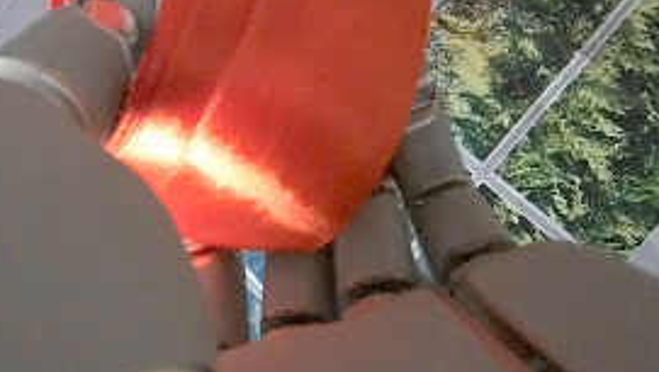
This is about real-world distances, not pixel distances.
How far do you reckon the spot at (339,8) is from the spot at (582,71)? Roughly is fine. Reply in plain English.
45 centimeters or so.
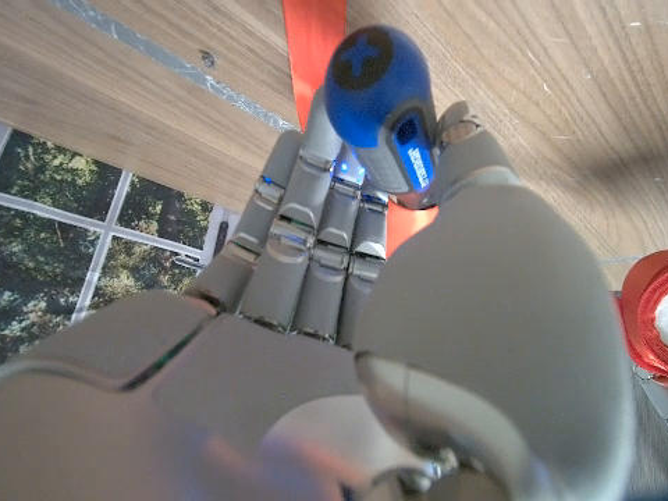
How far do you reckon the spot at (125,199) is from the spot at (536,109)? Roughly is fine. Reply in plain English.
50 centimeters or so.
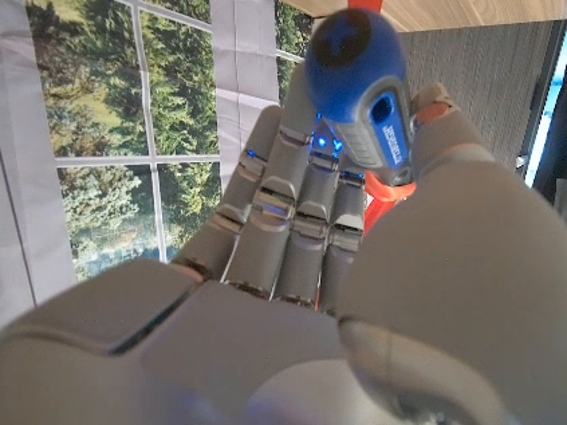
How far do you reckon the spot at (133,250) is from the spot at (38,221)? Roughly is fine. Reply in plain English.
12 centimeters or so.
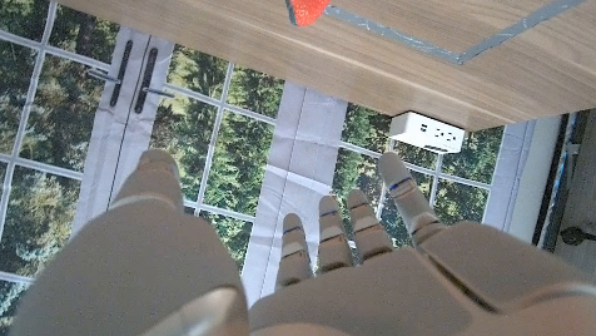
How far do you reckon the spot at (279,120) is from the spot at (248,74)? Roughly is fine. Reply in plain English.
11 centimeters or so.
